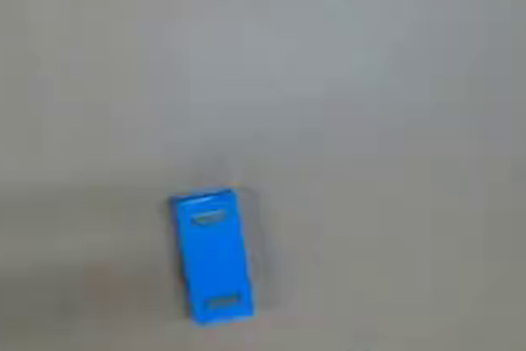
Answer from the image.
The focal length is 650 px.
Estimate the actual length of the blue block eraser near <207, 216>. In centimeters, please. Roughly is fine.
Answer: 11 centimeters
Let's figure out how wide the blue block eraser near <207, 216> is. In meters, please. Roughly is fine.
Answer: 0.06 meters
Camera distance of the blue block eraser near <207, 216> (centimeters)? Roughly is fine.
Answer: 55 centimeters
